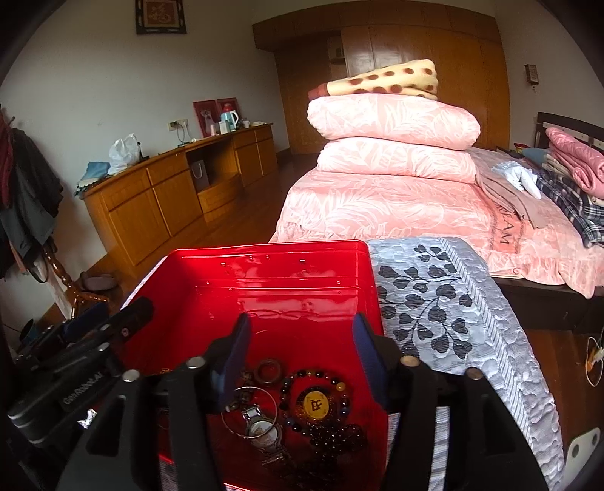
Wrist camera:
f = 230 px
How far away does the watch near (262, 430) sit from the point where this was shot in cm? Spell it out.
Fourteen centimetres
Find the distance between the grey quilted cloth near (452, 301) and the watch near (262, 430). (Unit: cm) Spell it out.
Twenty-four centimetres
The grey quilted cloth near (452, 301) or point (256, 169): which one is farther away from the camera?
Point (256, 169)
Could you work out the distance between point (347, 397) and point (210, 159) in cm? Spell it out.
Two hundred twenty-six centimetres
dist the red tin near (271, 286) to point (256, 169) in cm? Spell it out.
Two hundred thirty-eight centimetres
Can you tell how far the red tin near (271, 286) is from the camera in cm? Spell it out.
Twenty-eight centimetres
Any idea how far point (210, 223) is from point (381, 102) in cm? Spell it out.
One hundred fifty-eight centimetres
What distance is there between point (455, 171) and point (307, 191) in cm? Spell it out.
Fifty-four centimetres
